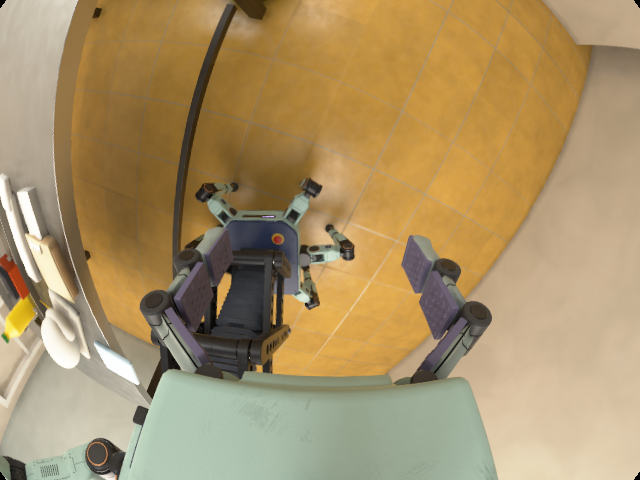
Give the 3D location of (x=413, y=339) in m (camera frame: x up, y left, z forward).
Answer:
(-0.823, -0.773, 1.748)

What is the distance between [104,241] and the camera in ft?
4.133

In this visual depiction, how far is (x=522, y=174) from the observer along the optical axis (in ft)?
3.294

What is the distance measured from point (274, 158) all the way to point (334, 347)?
147.9 cm

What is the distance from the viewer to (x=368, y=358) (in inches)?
74.12

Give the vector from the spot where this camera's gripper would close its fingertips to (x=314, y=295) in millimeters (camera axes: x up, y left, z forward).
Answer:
(-272, 26, 1021)

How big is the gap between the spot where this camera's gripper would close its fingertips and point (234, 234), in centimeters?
82.0

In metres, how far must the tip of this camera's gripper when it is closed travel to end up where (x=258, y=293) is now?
0.647

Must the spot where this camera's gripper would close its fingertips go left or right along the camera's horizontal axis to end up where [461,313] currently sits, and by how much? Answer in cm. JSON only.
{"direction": "right", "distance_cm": 5.9}

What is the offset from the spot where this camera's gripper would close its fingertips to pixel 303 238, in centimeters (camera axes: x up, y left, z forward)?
(1.2, 8.5, 110.1)

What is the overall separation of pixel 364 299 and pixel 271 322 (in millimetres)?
931

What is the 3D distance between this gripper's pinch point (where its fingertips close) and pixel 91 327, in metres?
0.699

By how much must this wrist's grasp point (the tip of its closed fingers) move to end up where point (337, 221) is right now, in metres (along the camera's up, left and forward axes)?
(0.096, -0.089, 1.048)

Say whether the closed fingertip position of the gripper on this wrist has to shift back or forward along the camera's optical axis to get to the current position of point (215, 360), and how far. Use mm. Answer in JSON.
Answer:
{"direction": "forward", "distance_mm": 373}

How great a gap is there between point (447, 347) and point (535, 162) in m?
1.609

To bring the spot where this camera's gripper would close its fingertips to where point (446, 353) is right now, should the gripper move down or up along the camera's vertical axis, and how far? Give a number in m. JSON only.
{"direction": "down", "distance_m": 0.035}

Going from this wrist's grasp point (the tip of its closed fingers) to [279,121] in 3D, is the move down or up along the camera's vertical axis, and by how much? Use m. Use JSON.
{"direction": "up", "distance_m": 0.516}

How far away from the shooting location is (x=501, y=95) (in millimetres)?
794

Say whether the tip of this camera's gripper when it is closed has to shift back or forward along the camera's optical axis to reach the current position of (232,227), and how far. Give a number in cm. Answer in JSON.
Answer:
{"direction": "forward", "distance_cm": 73.3}

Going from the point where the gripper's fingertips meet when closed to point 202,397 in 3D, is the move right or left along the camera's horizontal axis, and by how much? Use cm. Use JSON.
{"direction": "left", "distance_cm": 2.4}
